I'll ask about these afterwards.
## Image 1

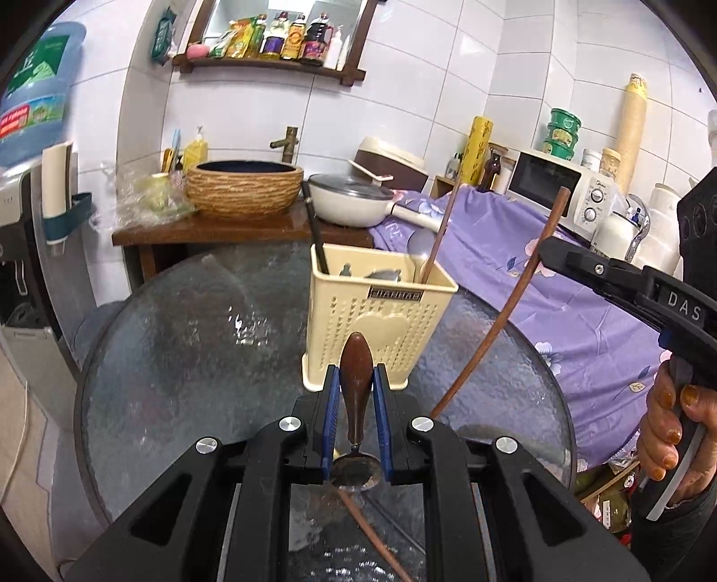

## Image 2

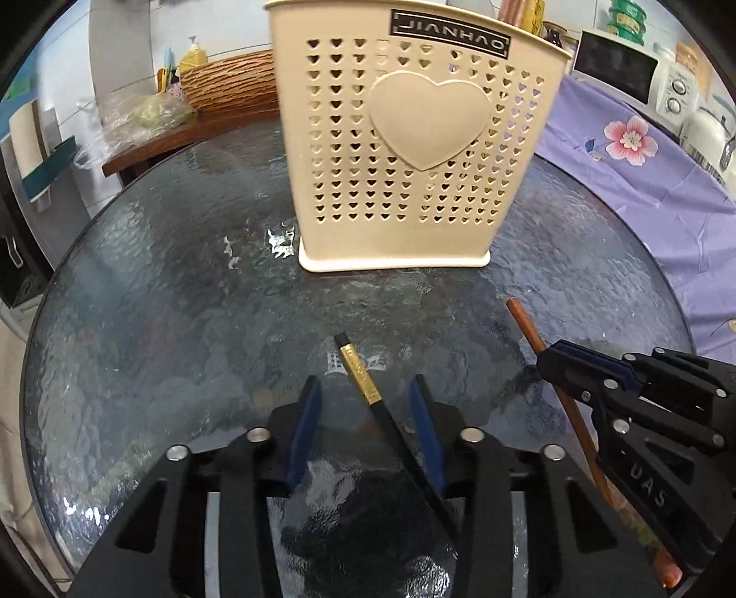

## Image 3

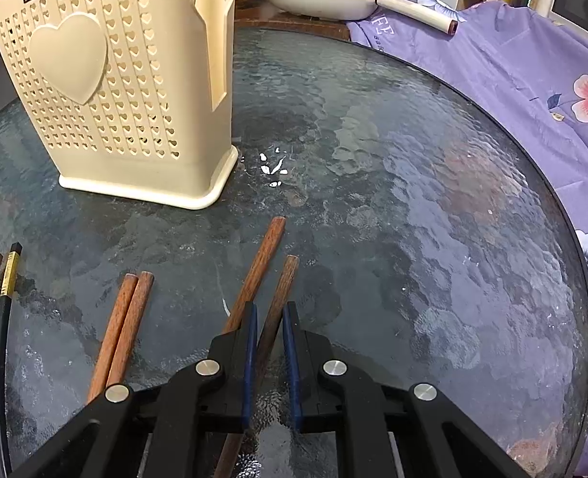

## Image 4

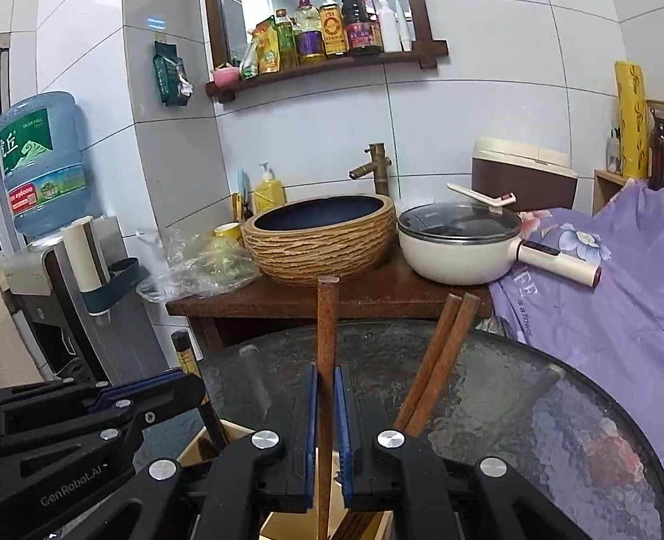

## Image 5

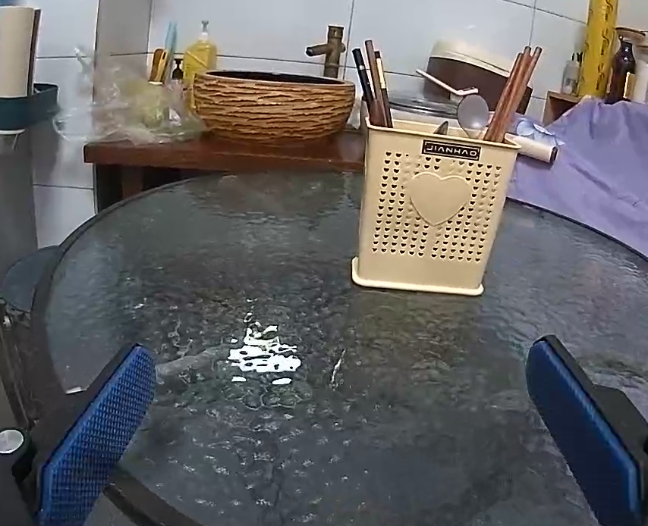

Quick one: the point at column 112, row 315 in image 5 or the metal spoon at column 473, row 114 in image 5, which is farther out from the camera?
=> the metal spoon at column 473, row 114 in image 5
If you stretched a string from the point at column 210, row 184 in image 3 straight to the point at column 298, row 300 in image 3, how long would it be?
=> 8.2 centimeters
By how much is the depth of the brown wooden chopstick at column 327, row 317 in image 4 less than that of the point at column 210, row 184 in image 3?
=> 3.9 centimeters
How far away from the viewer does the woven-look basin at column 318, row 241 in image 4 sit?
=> 68.7 centimeters
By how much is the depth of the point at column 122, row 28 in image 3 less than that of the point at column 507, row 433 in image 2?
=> 3.9 centimeters
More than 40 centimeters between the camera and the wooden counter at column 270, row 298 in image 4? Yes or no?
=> yes
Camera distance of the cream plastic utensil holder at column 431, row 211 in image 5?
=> 41.8 centimeters
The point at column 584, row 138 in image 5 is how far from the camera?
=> 108.0 centimeters
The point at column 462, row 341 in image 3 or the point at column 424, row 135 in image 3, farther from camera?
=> the point at column 424, row 135 in image 3
